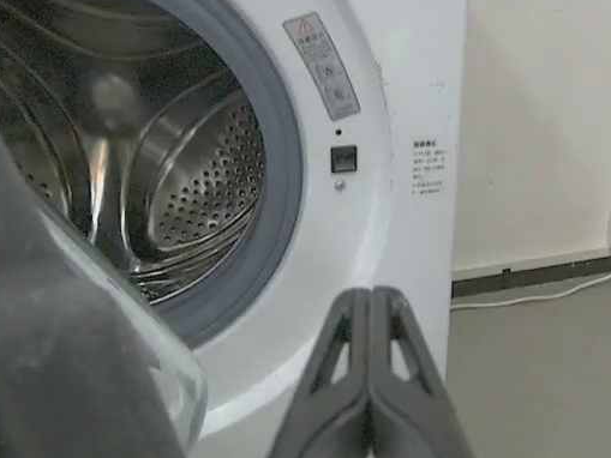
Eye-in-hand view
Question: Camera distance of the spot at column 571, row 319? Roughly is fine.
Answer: About 108 cm

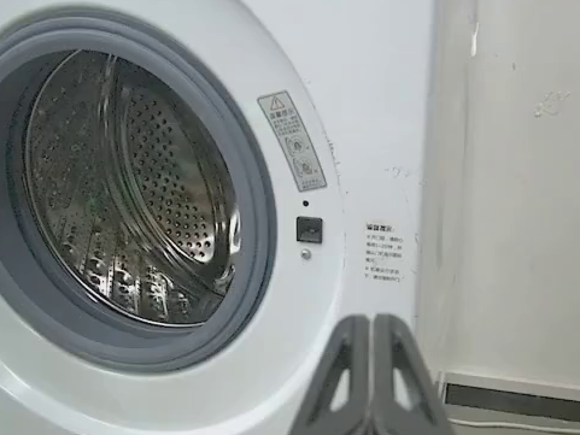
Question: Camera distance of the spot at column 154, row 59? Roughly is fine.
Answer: About 51 cm

